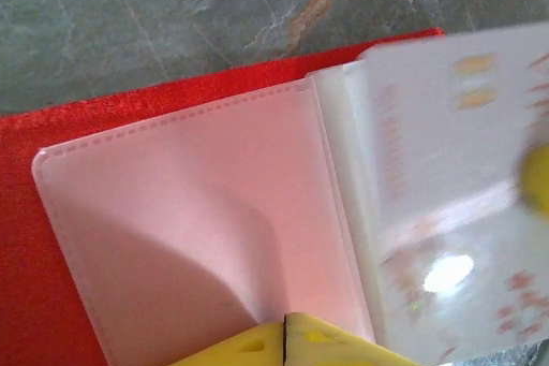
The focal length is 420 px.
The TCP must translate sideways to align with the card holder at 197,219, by 2 cm left.
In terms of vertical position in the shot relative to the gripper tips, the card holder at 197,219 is further up.
